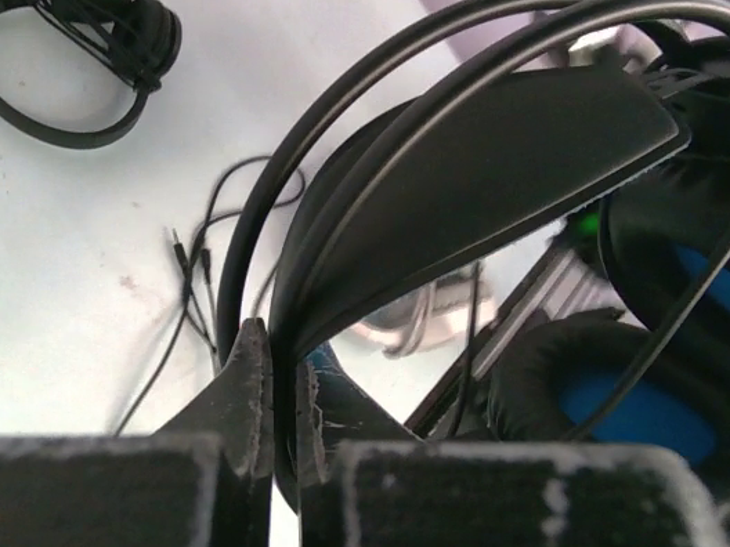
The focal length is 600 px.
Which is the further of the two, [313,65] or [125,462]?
[313,65]

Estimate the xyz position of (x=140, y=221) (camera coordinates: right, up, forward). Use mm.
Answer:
(-195, 45, 495)

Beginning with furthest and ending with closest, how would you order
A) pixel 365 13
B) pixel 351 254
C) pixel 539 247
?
pixel 539 247 → pixel 365 13 → pixel 351 254

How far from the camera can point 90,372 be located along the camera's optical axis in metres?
0.44

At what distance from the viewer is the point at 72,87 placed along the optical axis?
0.49 meters

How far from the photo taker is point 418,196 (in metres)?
0.12

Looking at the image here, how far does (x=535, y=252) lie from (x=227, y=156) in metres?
0.45

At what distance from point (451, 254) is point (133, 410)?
1.319ft

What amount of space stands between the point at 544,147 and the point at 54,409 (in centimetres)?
41.2

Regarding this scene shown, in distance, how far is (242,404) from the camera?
0.292 ft

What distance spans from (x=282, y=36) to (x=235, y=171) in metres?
0.20

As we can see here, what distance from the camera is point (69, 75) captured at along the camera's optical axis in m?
0.49

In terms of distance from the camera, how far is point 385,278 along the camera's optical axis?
11.3 centimetres

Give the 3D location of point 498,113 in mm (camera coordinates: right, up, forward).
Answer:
(27, 32, 123)

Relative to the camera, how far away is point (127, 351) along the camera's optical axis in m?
0.46

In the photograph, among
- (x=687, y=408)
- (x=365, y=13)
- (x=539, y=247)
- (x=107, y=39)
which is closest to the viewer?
(x=687, y=408)

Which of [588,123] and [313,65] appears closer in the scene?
[588,123]

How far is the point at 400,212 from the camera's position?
0.12m

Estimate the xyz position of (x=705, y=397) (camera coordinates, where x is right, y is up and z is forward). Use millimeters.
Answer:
(123, -45, 231)

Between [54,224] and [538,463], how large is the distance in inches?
19.24

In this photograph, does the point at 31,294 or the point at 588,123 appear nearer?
the point at 588,123

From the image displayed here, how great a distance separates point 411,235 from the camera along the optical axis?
4.56 inches

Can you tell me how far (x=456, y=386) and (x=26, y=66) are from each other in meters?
0.53
